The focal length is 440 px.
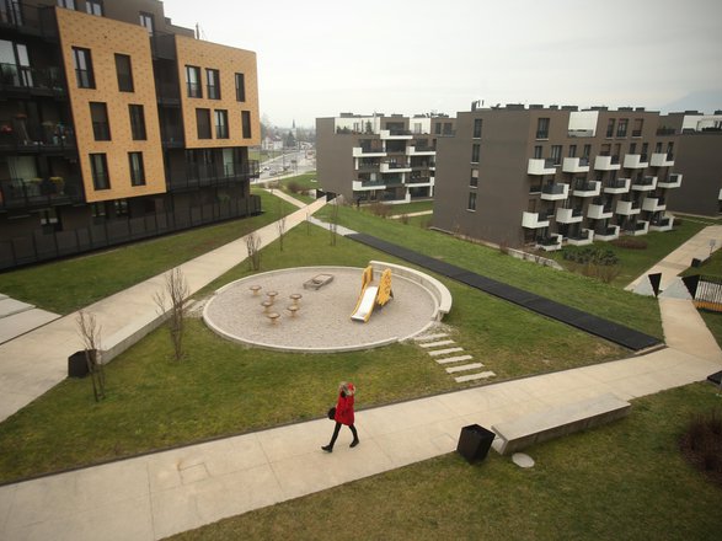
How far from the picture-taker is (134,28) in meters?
28.7

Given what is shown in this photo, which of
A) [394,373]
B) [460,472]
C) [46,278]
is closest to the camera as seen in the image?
[460,472]

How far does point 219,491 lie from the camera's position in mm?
9409

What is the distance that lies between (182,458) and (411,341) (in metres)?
9.23

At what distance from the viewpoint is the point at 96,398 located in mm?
12532

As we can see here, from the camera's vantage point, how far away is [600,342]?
17332 mm

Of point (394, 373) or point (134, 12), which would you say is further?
point (134, 12)

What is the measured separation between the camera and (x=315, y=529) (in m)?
8.56

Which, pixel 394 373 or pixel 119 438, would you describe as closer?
pixel 119 438

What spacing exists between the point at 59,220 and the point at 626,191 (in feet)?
187

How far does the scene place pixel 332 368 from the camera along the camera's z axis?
14.8m

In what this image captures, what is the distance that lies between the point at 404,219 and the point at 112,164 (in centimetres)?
3045

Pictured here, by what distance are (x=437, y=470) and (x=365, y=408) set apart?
294 centimetres

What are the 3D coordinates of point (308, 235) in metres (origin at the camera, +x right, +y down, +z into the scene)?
(-4.30, -2.82, 34.92)

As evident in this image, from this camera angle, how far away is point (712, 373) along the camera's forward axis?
15.2m

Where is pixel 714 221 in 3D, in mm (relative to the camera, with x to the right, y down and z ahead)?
(49033, -6759, 62533)

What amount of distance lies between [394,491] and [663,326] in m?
15.7

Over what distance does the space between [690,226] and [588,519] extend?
213ft

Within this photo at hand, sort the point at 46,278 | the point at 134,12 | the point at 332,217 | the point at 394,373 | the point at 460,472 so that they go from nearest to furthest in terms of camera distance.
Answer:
1. the point at 460,472
2. the point at 394,373
3. the point at 46,278
4. the point at 134,12
5. the point at 332,217

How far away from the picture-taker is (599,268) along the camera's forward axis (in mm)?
36417

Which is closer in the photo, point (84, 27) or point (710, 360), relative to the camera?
point (710, 360)

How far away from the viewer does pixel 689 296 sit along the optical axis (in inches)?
904

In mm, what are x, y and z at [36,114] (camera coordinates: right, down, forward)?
(-20000, -9576, 26018)
